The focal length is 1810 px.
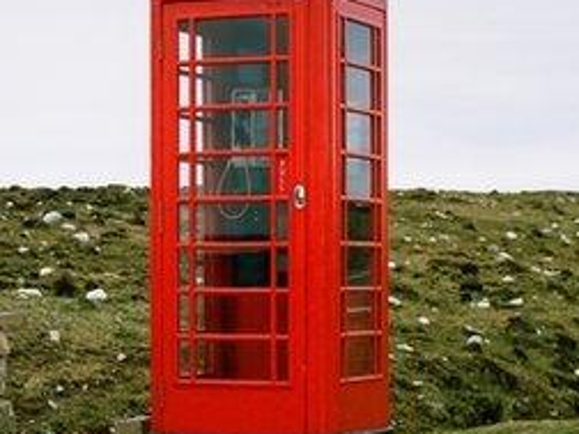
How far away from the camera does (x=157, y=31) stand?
965 centimetres

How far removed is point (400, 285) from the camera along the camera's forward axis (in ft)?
56.1

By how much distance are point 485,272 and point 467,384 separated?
419cm

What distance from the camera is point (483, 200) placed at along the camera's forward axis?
76.1 ft

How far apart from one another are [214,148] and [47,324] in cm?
468

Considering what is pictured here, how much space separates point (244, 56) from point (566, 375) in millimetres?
6553

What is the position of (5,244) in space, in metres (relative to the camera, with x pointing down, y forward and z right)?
(0.26, 16.84, -2.65)

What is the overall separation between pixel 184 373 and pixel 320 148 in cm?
145

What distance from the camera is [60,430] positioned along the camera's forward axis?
40.2ft

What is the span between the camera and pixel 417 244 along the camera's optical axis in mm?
19271

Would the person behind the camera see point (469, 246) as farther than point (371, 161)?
Yes

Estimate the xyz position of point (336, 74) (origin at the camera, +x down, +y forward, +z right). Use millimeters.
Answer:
(-740, 9454, 244)

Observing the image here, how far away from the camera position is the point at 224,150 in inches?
379

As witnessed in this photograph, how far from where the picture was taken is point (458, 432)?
1192cm

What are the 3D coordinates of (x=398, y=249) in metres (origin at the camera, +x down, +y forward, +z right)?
(0.33, 18.86, 1.12)

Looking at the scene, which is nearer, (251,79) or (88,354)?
(251,79)

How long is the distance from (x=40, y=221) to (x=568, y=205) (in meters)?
8.47

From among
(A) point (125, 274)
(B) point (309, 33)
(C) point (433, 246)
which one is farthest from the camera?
(C) point (433, 246)

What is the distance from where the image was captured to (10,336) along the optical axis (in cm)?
1359

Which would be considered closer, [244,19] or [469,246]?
[244,19]

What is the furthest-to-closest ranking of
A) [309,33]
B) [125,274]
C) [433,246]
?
[433,246]
[125,274]
[309,33]

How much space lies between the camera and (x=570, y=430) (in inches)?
460

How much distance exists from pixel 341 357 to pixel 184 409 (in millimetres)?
891
